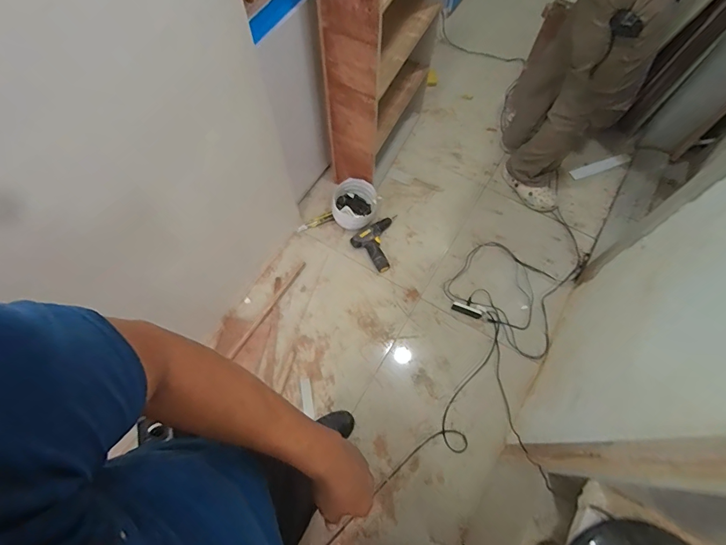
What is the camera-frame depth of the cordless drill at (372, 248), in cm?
163.1
